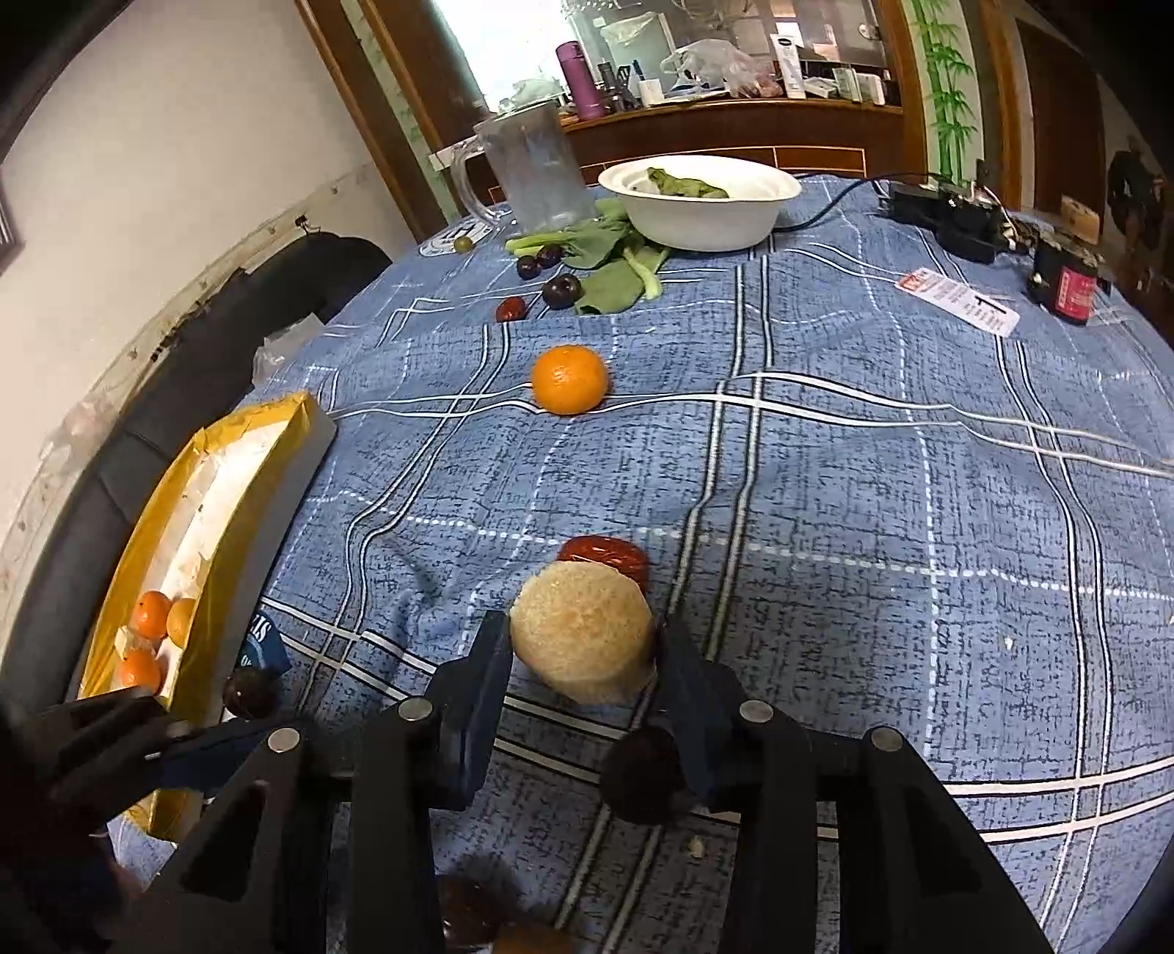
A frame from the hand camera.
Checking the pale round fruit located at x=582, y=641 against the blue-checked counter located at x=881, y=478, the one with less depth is the pale round fruit.
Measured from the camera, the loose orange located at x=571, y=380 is 19.7 cm away.
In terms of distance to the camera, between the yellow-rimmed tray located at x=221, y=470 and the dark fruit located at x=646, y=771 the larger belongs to the yellow-rimmed tray.
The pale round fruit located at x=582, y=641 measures 3.7 cm across.
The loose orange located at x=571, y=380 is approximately 3.6 cm in width.
